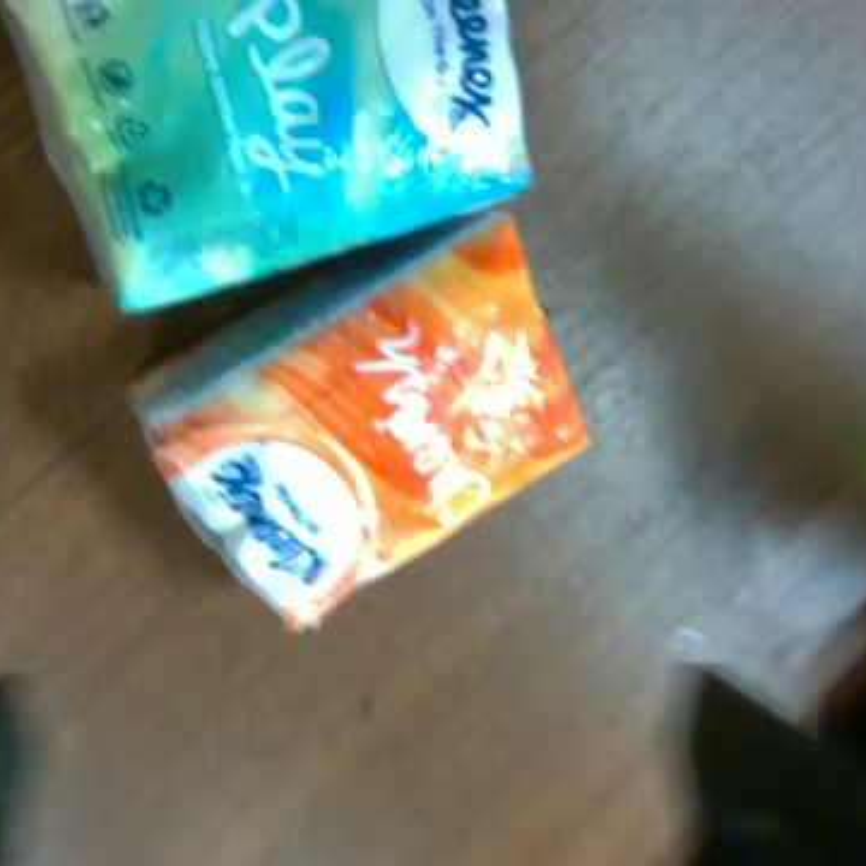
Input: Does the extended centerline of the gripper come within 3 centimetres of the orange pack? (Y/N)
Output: Y.
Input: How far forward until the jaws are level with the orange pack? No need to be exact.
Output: 5 centimetres.
